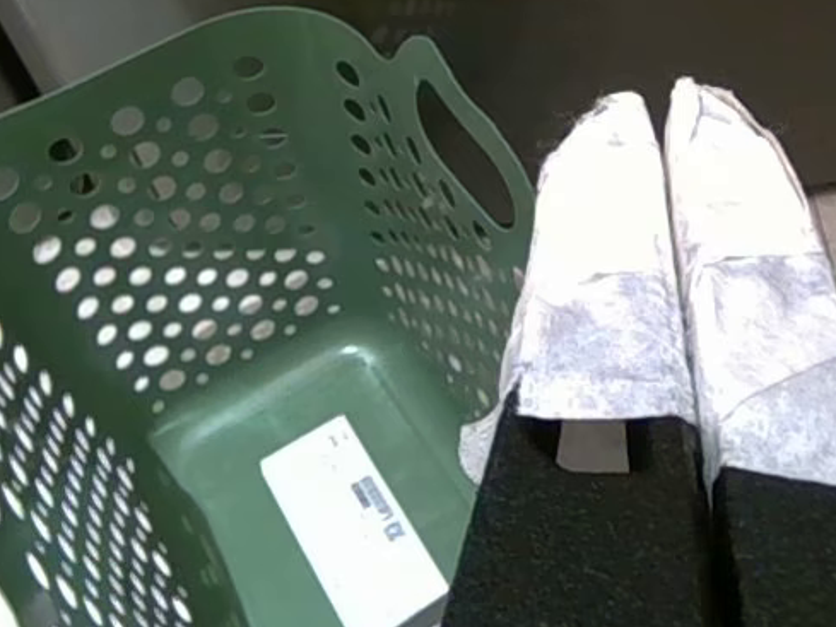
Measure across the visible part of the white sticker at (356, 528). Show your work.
True size ≈ 6.8 cm
Endpoints: (307, 557), (398, 504)
Size in pixels = sqrt((398 - 307)^2 + (557 - 504)^2) = 105 px
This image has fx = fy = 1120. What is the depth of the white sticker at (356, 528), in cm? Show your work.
Distance = focal length * true size / size in pixels = 1120 * 6.8 / 105 = 72.5 cm
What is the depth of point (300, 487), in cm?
76.5
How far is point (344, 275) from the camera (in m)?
0.801
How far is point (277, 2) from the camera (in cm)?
70.2
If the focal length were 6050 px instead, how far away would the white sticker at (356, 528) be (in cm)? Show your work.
Distance = focal length * true size / size in pixels = 6050 * 6.8 / 105 = 391.8 cm
